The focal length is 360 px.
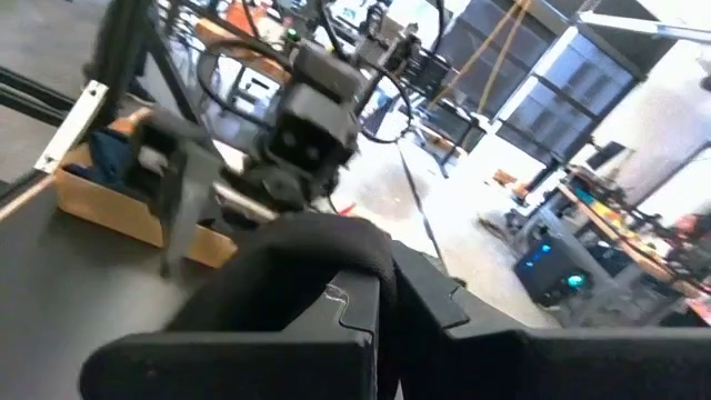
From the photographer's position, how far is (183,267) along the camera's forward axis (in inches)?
19.57

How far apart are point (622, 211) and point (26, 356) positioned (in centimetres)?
430.7

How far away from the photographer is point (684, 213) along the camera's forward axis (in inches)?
140.32

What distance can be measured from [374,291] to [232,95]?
3.03 meters

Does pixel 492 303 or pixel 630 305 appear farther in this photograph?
pixel 630 305

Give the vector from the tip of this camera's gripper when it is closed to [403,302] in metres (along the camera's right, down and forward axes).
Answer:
(0.001, 0.005, -0.028)

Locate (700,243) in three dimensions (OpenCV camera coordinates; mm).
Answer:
(3000, 411, 3095)

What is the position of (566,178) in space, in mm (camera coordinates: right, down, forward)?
(2195, -186, 3707)

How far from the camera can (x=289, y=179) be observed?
25.6cm

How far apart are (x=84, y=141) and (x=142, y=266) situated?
0.21 meters

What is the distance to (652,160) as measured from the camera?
3.91m

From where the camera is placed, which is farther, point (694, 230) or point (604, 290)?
point (694, 230)

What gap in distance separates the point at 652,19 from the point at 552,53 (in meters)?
0.98

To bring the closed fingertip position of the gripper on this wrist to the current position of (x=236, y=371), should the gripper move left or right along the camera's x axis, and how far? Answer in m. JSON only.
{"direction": "left", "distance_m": 0.022}

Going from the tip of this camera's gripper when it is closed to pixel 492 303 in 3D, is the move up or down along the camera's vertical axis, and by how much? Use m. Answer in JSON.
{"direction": "down", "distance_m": 0.783}

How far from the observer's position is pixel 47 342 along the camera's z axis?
0.34m

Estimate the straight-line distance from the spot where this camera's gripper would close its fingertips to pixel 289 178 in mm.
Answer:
161

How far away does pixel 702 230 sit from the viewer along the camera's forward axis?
3.23 meters

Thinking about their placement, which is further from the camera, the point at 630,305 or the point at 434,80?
the point at 434,80

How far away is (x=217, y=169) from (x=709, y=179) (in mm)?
4921

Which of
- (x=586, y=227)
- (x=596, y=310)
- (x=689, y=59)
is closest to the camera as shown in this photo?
(x=596, y=310)

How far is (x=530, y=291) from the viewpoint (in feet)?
10.37

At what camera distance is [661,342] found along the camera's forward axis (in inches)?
1.40

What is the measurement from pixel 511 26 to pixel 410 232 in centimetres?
297.0

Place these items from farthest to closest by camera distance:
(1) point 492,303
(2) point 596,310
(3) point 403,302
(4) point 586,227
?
1. (4) point 586,227
2. (2) point 596,310
3. (1) point 492,303
4. (3) point 403,302

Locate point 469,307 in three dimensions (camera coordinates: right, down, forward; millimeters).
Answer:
(21, 20, 66)

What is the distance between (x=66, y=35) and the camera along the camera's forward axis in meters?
2.41
